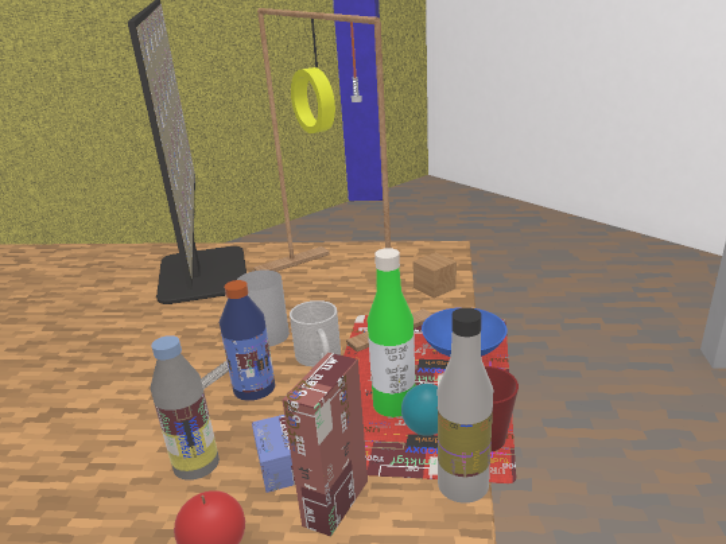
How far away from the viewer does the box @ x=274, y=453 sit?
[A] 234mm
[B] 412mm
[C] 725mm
[C]

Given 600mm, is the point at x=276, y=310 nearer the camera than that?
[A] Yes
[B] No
[B]

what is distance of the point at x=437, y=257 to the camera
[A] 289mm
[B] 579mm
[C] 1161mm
[C]

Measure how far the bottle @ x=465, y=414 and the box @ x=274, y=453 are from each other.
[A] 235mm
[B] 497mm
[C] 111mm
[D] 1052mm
[A]

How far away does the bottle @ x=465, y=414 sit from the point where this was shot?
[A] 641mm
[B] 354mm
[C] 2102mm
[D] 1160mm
[A]

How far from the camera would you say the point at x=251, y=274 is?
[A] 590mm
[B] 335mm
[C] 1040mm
[C]

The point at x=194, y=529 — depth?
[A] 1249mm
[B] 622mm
[B]

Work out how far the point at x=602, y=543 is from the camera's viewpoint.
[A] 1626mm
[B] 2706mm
[A]

